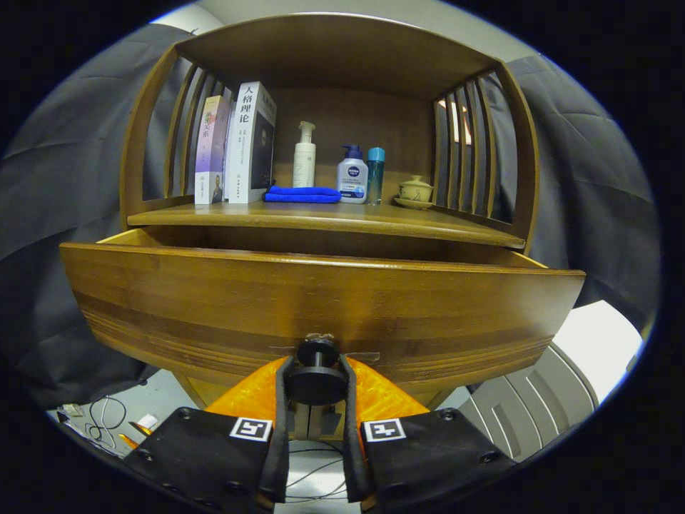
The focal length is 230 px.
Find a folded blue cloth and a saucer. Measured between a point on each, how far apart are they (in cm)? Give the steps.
Folded blue cloth: at (302, 194), depth ≈ 39.6 cm
Saucer: at (414, 204), depth ≈ 45.7 cm
Difference across the image ≈ 23.3 cm
Depth difference = 45.7 - 39.6 = 6.1 cm
Distance = √(difference across the image² + depth difference²) = √(23.3² + 6.1²) = 24.1 cm
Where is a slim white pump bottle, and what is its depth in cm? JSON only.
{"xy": [304, 155], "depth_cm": 42.2}
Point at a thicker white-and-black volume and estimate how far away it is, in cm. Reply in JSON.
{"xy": [250, 143], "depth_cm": 32.4}
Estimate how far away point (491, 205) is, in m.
0.304
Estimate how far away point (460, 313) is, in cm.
13.7
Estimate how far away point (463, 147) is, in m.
0.349
